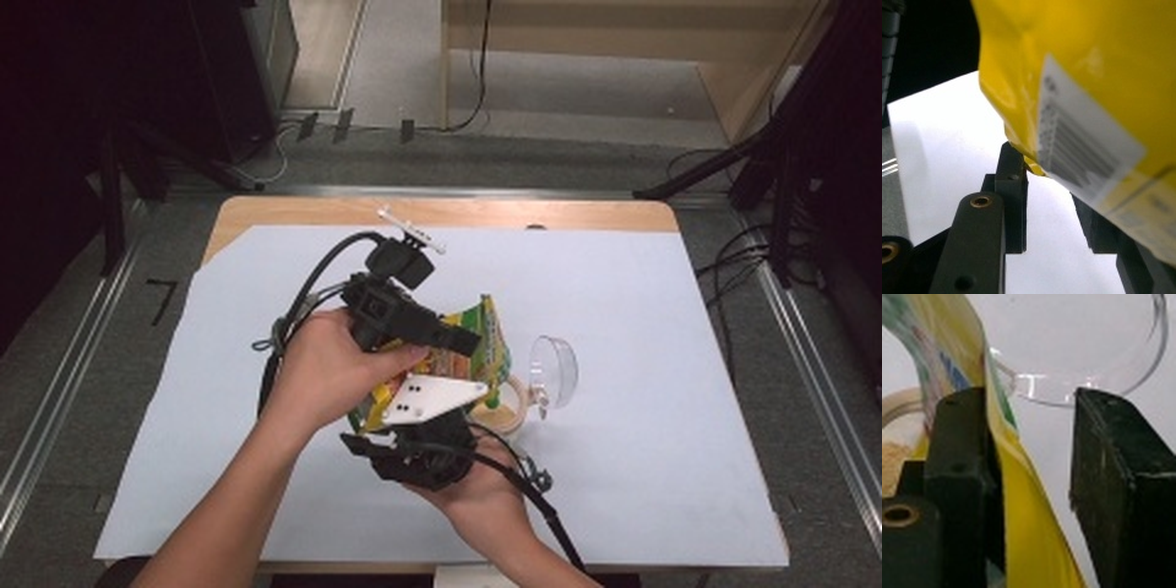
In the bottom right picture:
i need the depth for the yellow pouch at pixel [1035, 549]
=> Approximately 8.2 cm
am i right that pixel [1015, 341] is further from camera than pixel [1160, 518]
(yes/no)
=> Yes
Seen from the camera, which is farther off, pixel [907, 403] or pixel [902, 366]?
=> Pixel [902, 366]
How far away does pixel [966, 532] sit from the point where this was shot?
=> Approximately 8.0 cm
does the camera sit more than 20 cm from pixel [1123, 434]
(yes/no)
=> No
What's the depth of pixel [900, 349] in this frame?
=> Approximately 32.2 cm
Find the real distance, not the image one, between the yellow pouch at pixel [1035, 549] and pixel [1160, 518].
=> Approximately 1.9 cm
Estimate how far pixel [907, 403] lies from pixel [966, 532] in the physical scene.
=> Approximately 14.5 cm
